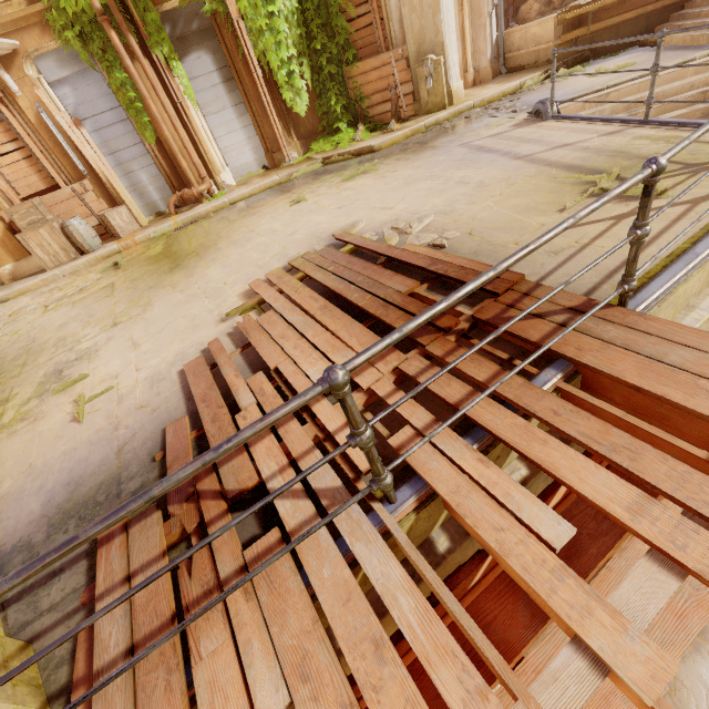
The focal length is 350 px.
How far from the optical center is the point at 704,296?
2.74 meters

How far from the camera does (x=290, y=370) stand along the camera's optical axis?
2910 mm

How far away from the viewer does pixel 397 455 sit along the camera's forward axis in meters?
2.14

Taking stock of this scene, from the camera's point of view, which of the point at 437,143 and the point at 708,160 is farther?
the point at 437,143

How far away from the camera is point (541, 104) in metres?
6.61

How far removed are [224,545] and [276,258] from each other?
425 cm

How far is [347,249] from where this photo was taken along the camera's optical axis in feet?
15.0

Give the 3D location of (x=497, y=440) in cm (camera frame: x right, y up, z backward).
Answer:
(82, -49, -202)

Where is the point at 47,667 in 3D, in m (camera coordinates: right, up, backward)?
(-1.58, -1.60, -1.82)

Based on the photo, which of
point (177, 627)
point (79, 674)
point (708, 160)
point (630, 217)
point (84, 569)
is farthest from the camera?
point (708, 160)

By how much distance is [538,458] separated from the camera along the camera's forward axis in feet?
5.76

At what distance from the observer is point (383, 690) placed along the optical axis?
1284mm

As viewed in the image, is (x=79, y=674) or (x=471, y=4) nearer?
(x=79, y=674)

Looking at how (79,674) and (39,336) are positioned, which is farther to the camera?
(39,336)

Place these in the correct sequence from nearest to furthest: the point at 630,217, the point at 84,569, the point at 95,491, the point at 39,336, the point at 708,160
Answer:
the point at 84,569
the point at 95,491
the point at 630,217
the point at 708,160
the point at 39,336

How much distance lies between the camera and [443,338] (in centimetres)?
265

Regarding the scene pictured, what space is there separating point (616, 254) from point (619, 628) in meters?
2.82

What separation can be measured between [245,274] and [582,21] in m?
11.7

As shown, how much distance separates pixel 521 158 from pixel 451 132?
3.49m

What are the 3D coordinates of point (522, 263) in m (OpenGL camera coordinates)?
(1.56, 0.85, -3.30)

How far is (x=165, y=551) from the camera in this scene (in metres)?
2.02

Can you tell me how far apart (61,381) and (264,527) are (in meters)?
3.87

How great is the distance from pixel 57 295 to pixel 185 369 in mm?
6382
